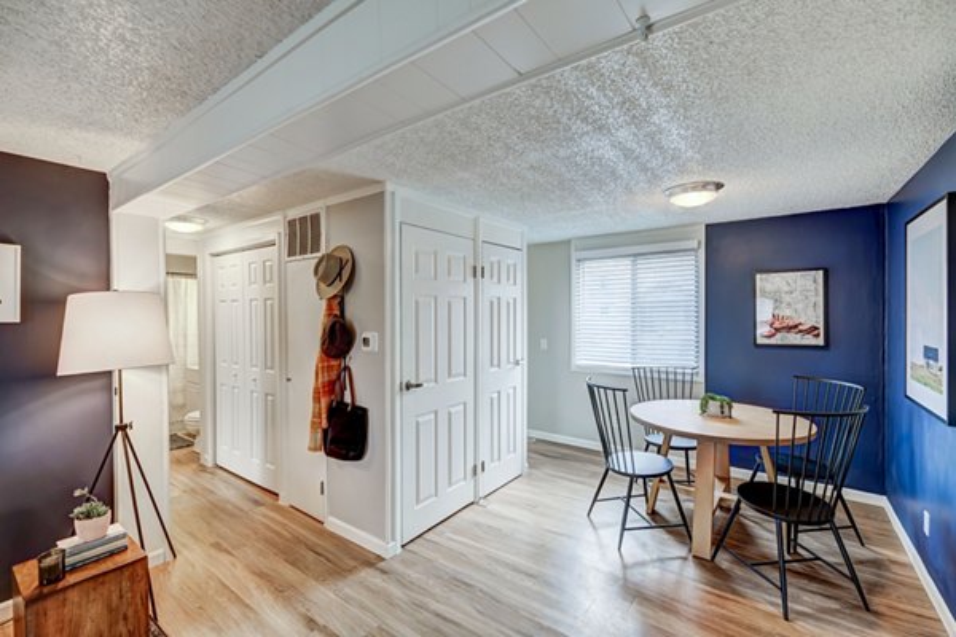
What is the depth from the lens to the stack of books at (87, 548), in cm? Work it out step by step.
Edges: (64, 556), (127, 533)
True span across the view: about 29.1 cm
Span in pixels = sqrt((127 - 64)^2 + (556 - 533)^2) = 67 px
Focal length: about 420 px
Distance from the camera = focal length * true span / span in pixels = 420 * 29.1 / 67 = 182.4 cm
